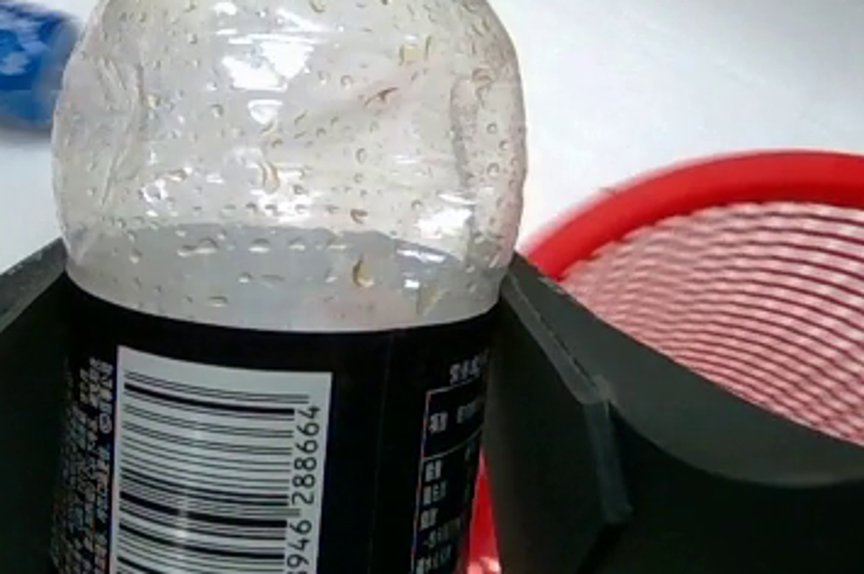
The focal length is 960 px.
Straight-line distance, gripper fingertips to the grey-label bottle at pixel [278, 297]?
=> 40 millimeters.
